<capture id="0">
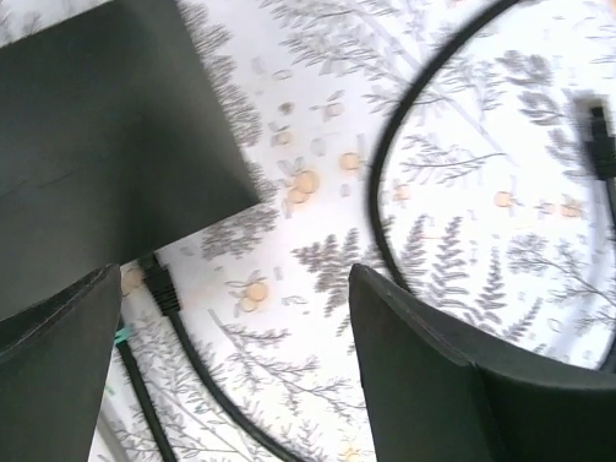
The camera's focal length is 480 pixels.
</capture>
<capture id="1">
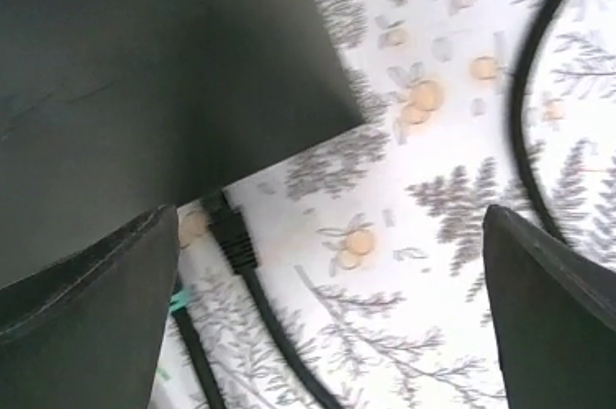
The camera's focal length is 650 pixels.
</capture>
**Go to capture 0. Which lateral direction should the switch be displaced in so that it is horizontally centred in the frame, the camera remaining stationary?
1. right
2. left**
1.

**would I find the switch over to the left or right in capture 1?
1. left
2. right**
1.

